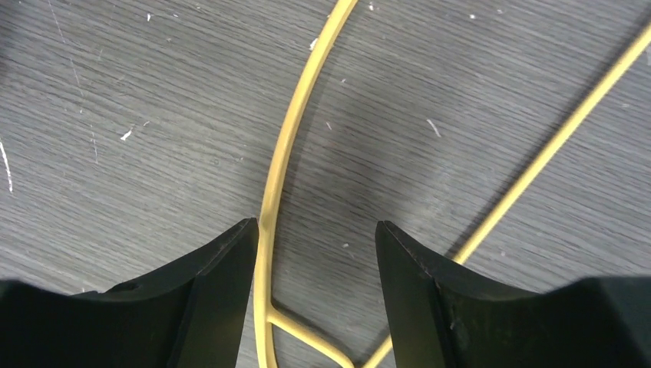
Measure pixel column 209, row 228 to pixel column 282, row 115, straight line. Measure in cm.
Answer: 6.8 centimeters
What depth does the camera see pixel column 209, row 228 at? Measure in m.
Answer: 0.169 meters
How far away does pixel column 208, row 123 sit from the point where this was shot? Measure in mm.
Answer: 161 millimeters
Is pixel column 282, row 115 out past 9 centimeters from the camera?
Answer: yes
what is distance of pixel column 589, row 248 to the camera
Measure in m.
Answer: 0.157 meters
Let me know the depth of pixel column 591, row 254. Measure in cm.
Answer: 15.7 centimeters
